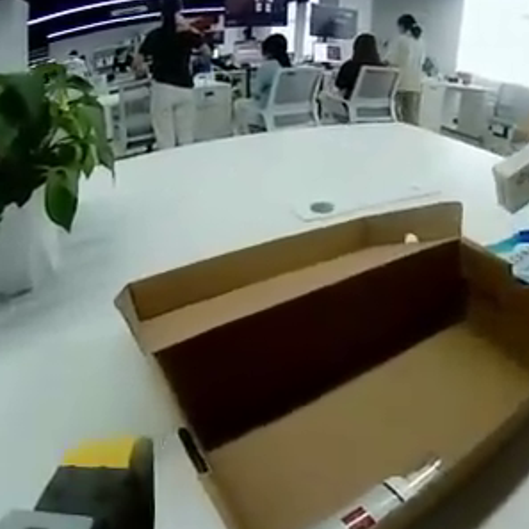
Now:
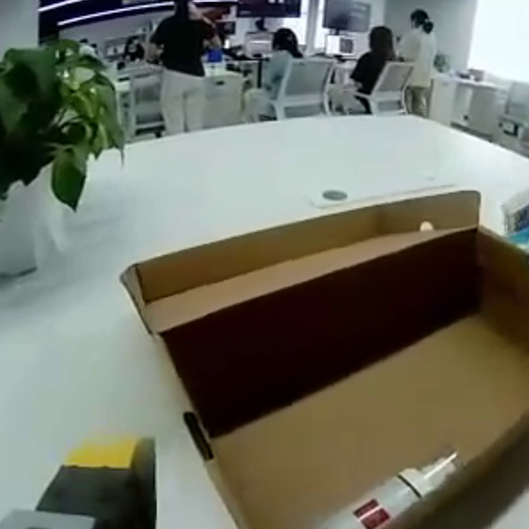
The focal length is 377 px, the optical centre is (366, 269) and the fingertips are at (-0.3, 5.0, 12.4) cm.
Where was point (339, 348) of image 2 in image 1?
[327, 360]
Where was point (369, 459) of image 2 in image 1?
[357, 467]
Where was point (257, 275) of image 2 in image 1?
[247, 291]
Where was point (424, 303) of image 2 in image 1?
[409, 315]
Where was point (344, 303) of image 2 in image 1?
[330, 319]
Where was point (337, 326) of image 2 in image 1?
[324, 340]
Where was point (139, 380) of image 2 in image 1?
[134, 396]
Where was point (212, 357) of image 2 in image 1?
[206, 373]
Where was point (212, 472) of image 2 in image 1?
[207, 485]
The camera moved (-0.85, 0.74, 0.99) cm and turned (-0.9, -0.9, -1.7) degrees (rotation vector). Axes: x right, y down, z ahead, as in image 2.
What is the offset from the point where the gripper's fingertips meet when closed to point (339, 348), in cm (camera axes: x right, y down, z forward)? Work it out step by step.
In image 1: (327, 360)
Lens distortion: small
Corrected for the turn = (327, 360) rotated by (0.9, 0.9, 1.7) degrees = (331, 353)
Disparity in x = 331 - 339 = -8 px, too small to triangulate
Depth ≈ 29.1 cm
Right of the camera = (x - centre x) × depth / focal length = (339 - 366) × 29.1 / 377 = -2.1 cm
Down from the camera = (y - centre y) × depth / focal length = (348 - 269) × 29.1 / 377 = 6.1 cm
Offset = (right, down, depth) - fingertips = (-2.1, 6.1, 29.1) - (-0.3, 5.0, 12.4) = (-1.8, 1.1, 16.7) cm
Between the fingers? no
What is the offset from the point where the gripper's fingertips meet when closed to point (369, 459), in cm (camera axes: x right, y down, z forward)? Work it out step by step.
In image 1: (357, 467)
Lens distortion: too large to triangulate
Depth ≈ 23.0 cm
Right of the camera ≈ 0.2 cm
Down from the camera ≈ 12.7 cm
Offset = (right, down, depth) - fingertips = (0.2, 12.7, 23.0) - (-0.3, 5.0, 12.4) = (0.5, 7.7, 10.6) cm
Between the fingers? no
